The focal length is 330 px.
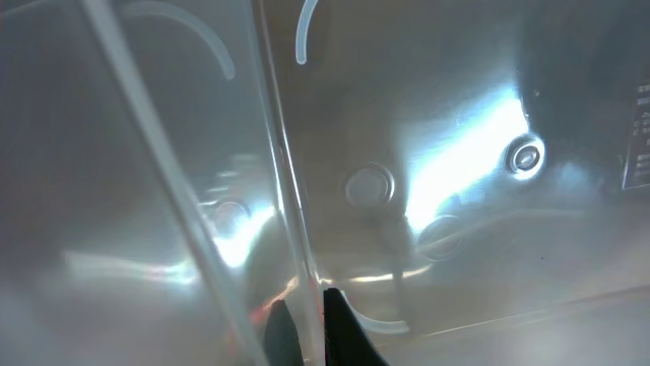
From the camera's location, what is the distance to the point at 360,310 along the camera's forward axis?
21.7cm
